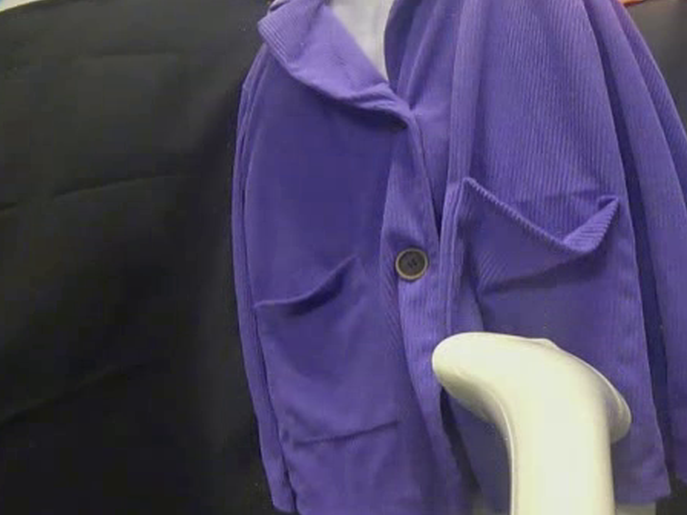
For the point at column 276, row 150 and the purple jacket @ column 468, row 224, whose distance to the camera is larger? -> The point at column 276, row 150.
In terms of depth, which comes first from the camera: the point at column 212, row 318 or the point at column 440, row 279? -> The point at column 440, row 279.
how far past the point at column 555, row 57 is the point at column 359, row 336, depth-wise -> Around 65 millimeters.
